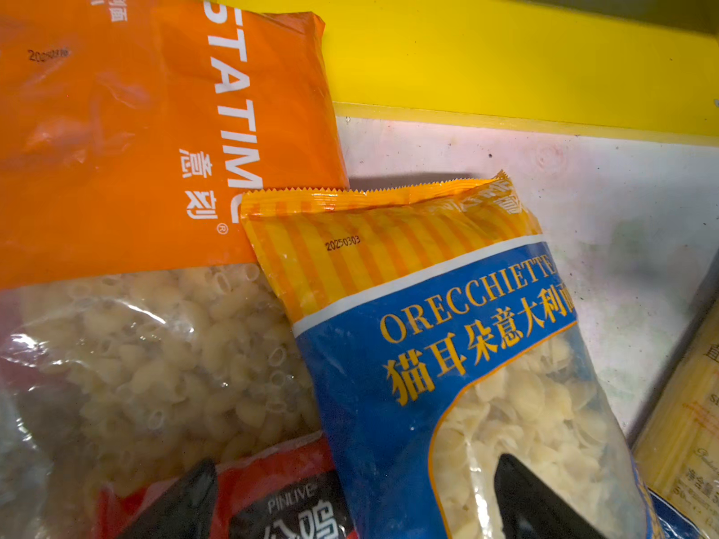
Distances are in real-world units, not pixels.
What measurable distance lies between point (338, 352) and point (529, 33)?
0.314 metres

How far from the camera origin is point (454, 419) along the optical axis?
11.2cm

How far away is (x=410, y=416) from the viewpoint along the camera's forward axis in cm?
10.8

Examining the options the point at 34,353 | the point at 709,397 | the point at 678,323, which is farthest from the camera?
the point at 678,323

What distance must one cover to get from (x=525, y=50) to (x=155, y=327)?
333 mm

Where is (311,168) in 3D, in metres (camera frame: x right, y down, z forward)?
(-0.025, -0.046, 0.156)

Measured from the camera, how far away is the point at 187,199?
0.127m

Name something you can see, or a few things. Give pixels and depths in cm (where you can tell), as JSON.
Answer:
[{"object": "red bag", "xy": [289, 494]}, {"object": "orange bag", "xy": [121, 139], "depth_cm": 12.2}, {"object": "blue-yellow orecchiette bag", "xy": [447, 355], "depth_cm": 12.2}]

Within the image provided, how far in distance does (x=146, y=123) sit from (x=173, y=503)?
12.9 cm

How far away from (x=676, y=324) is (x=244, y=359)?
0.330 meters

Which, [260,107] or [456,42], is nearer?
[260,107]

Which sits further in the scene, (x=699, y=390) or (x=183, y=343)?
(x=699, y=390)

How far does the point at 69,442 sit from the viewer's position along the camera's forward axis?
10.7cm

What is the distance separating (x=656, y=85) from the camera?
0.299 meters

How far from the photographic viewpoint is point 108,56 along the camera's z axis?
4.94 inches

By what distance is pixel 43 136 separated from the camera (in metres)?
0.116

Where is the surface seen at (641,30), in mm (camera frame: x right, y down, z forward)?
(267, -210, 313)

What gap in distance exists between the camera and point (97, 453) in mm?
108
